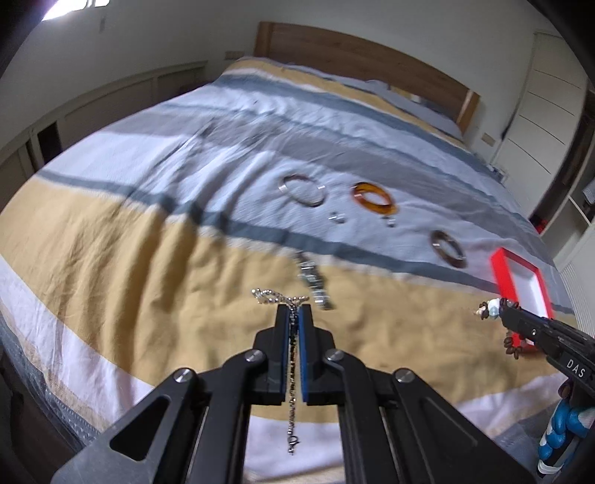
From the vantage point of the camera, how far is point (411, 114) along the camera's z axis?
3.801 feet

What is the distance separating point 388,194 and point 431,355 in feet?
0.918

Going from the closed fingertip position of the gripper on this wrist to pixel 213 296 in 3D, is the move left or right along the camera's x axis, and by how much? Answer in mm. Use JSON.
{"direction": "left", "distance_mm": 76}

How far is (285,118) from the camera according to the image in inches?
22.00

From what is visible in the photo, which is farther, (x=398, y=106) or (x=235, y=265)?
(x=398, y=106)

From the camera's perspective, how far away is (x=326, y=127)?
1.887 feet

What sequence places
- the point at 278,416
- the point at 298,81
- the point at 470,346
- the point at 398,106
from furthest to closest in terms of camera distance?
the point at 398,106
the point at 298,81
the point at 470,346
the point at 278,416

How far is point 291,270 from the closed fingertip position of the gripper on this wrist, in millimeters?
108

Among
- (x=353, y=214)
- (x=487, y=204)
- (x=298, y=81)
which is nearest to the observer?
(x=353, y=214)

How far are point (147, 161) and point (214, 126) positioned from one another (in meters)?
0.197

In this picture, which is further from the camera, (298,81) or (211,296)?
(298,81)

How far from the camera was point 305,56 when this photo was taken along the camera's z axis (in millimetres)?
1246

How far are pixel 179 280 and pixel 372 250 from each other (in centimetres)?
22.9

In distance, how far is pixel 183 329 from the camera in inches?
6.97

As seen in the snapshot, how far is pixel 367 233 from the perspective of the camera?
0.981 feet

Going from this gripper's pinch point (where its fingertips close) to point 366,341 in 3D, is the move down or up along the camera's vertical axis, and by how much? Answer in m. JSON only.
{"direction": "down", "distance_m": 0.051}

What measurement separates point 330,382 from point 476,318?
11.87 inches

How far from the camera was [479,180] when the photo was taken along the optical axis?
68.0cm

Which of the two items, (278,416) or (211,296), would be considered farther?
(211,296)

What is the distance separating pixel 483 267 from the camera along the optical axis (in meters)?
0.317

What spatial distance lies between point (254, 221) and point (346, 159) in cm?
27.6

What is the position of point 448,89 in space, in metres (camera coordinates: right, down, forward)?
(1.232, -1.285, 1.162)

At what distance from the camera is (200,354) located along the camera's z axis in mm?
164

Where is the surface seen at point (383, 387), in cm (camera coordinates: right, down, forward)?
(2.8, 4.3, 5.9)

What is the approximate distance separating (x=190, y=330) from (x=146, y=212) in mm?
155

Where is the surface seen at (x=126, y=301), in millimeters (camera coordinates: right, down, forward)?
(-159, 48, 171)

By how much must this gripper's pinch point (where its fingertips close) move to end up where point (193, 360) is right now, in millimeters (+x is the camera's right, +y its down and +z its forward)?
(-82, 55, 29)
